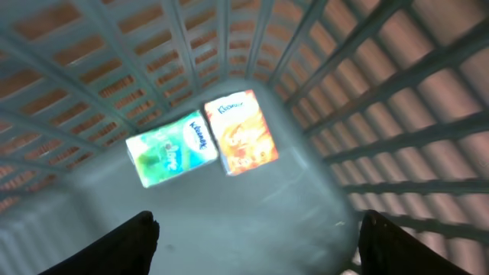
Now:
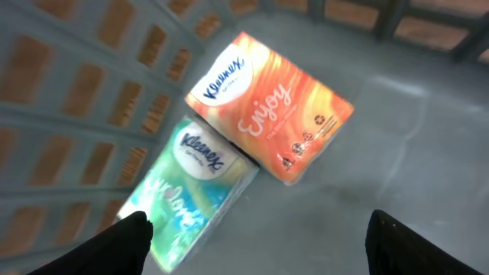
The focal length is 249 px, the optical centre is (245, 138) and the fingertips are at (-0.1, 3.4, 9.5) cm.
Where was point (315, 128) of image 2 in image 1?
[259, 157]
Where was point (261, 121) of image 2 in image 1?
[238, 139]
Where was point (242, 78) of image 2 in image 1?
[240, 113]
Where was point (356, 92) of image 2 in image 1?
[282, 150]
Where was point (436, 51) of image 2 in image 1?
[318, 155]
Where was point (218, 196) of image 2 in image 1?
[195, 162]
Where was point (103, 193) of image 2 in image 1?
[118, 118]
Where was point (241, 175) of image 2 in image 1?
[210, 158]
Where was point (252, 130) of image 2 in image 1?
[231, 141]
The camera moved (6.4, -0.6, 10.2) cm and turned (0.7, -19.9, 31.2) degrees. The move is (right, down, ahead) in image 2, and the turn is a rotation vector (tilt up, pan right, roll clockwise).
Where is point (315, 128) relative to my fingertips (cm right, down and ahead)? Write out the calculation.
Match in image 1: (259, 157)
Lens distortion: small
Without the rotation = (259, 157) rotated by (-0.7, 19.9, -31.2) degrees = (357, 126)
Disparity in x = 357 - 315 = 42 px
Pixels from centre = 357 - 245 = 112 px
Depth = (focal length * move right - pixels from centre * move ahead) / disparity = (249 * 6.4 - 112 * 10.2) / 42 = (1593.6 - 1142.4) / 42 = 451.2 / 42 = 10.7 cm
Right of the camera = (x - centre x) * depth / focal length = (315 - 245) * 10.7 / 249 = 3.0 cm
Down from the camera = (y - centre y) * depth / focal length = (128 - 138) * 10.7 / 249 = -0.4 cm
From the fingertips = (right, down, depth) - fingertips = (3.0, -0.4, 10.7) - (-0.1, 3.4, 9.5) = (3.1, -3.8, 1.2) cm
Between the fingers? no
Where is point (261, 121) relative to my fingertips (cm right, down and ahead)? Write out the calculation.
Match in image 1: (238, 139)
Lens distortion: small
Without the rotation = (238, 139) rotated by (-0.7, 19.9, -31.2) degrees = (325, 122)
Disparity in x = 325 - 261 = 64 px
Pixels from centre = 325 - 245 = 80 px
Depth = (focal length * move right - pixels from centre * move ahead) / disparity = (249 * 6.4 - 80 * 10.2) / 64 = (1593.6 - 816) / 64 = 777.6 / 64 = 12.2 cm
Right of the camera = (x - centre x) * depth / focal length = (261 - 245) * 12.2 / 249 = 0.8 cm
Down from the camera = (y - centre y) * depth / focal length = (121 - 138) * 12.2 / 249 = -0.8 cm
From the fingertips = (right, down, depth) - fingertips = (0.8, -0.8, 12.2) - (-0.1, 3.4, 9.5) = (0.9, -4.2, 2.7) cm
Between the fingers? no
